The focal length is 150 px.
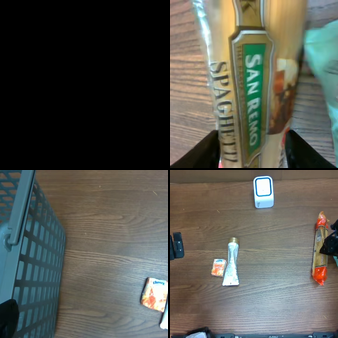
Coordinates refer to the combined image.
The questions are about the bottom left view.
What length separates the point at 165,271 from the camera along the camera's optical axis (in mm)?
389

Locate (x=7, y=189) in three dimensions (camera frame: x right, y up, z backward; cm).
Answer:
(-17.1, 14.4, -35.3)

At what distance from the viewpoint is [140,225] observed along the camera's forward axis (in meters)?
0.432

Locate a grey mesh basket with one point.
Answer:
(2, 240)

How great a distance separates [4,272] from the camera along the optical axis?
191mm

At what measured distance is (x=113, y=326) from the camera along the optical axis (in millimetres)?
393

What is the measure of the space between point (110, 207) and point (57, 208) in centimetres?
17.3

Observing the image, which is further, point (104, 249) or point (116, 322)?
point (104, 249)

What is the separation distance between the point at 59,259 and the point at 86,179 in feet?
0.966

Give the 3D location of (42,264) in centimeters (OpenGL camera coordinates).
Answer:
(-8.2, -2.2, -30.6)

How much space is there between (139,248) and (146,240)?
1.21 inches

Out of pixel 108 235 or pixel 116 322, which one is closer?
pixel 116 322

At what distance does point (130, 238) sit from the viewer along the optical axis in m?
0.430

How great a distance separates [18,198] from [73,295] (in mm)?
305

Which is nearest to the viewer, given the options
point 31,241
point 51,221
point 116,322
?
point 31,241

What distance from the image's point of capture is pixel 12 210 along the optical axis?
0.651 feet

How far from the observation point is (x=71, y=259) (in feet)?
1.503

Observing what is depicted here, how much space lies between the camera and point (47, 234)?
330mm
